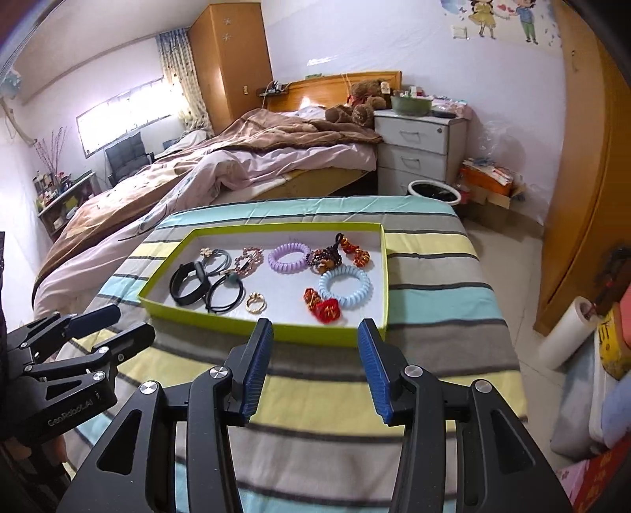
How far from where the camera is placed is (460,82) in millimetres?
908

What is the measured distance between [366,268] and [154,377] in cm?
26.3

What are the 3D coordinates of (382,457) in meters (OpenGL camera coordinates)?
(0.048, -0.134, -0.125)

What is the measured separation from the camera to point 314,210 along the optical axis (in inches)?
15.42

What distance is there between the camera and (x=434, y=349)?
0.595 feet

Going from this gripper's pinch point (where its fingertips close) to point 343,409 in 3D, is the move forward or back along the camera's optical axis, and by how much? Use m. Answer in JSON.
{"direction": "forward", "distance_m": 0.031}

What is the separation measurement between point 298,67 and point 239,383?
2.46 m

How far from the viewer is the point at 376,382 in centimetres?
8.1

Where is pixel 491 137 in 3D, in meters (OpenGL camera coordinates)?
(0.993, 0.708, -0.942)

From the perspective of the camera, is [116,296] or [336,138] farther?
[336,138]

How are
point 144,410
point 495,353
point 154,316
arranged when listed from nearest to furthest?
point 144,410 → point 495,353 → point 154,316

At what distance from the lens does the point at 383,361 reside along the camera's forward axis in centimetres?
8.4

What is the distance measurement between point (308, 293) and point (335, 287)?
0.103 feet

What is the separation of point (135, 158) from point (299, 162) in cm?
221.5

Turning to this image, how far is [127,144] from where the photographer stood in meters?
1.77

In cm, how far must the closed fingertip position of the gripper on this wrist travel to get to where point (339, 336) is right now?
6.5

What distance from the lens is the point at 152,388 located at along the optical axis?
6.2 cm

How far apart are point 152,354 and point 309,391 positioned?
178mm

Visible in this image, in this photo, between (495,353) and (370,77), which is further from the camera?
(370,77)

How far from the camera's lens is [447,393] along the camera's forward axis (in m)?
0.07

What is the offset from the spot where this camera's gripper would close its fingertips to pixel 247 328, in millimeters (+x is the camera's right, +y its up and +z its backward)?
(-61, -20, -78)

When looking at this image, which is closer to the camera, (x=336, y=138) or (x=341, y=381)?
(x=341, y=381)

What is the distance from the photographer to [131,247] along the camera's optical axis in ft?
1.87

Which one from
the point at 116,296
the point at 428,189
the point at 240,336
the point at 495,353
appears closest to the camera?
the point at 495,353

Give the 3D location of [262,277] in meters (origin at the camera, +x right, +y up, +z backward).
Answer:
(-0.060, -0.015, -0.283)

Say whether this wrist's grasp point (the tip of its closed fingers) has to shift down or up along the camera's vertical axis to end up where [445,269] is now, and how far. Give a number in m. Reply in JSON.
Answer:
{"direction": "up", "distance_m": 0.031}

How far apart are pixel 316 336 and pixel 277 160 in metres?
0.88
